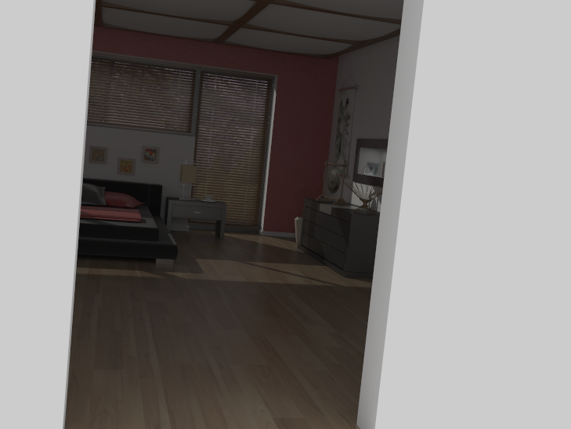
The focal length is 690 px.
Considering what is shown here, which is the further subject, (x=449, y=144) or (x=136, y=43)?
(x=136, y=43)

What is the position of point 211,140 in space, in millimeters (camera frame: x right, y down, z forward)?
(-973, -965, 9140)

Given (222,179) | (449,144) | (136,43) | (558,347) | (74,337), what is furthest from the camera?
(222,179)

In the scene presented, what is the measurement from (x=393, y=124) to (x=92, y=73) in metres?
6.58

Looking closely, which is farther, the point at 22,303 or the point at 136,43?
the point at 136,43

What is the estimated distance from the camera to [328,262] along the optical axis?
7133 millimetres

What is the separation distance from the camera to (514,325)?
291cm

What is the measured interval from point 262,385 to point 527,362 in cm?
125

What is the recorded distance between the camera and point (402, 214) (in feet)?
8.94

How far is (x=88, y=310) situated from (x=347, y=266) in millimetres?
2856

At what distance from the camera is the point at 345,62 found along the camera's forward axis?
29.3ft

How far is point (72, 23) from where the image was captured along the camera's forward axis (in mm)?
2360

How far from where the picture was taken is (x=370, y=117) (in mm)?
7896

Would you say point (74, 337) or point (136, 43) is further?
point (136, 43)

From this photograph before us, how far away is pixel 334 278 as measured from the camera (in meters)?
6.50

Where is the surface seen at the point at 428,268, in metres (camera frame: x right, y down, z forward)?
(0.58, 0.22, 2.78)

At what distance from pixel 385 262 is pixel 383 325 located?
0.26m

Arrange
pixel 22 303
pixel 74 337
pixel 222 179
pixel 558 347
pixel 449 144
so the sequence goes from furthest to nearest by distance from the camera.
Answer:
pixel 222 179 → pixel 74 337 → pixel 558 347 → pixel 449 144 → pixel 22 303

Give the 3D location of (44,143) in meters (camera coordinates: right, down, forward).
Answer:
(-0.82, -0.24, 2.38)

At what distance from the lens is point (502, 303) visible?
113 inches

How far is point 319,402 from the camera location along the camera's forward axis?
10.6 feet

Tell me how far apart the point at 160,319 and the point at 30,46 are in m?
2.43

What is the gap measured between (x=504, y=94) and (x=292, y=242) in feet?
20.0
